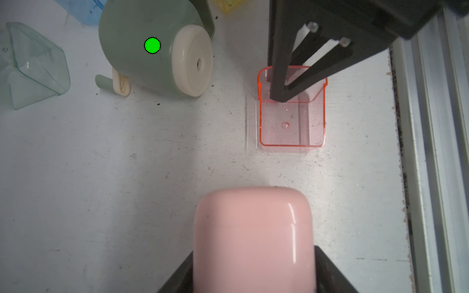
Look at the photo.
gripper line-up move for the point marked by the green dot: 0.069 m to the left; 0.102 m up
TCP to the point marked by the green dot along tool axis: 0.076 m
